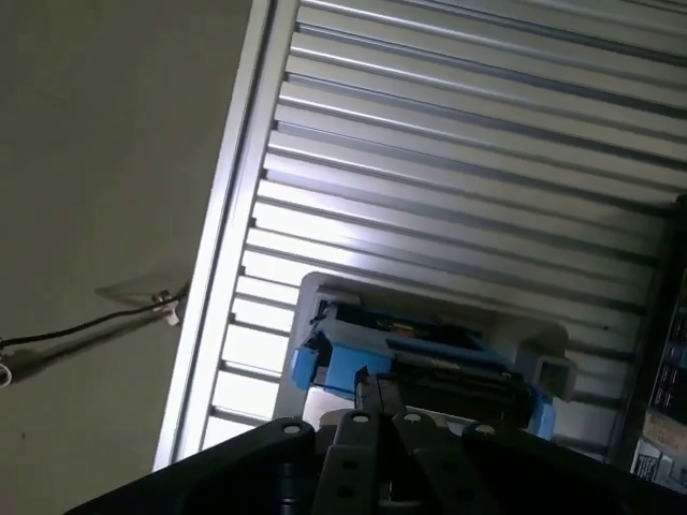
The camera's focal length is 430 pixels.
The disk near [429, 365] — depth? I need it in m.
0.194
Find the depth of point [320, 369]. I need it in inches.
7.4
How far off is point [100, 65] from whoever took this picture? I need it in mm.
1110
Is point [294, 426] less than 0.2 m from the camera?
yes
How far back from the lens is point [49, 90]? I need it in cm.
111.8
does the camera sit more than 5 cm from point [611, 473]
yes
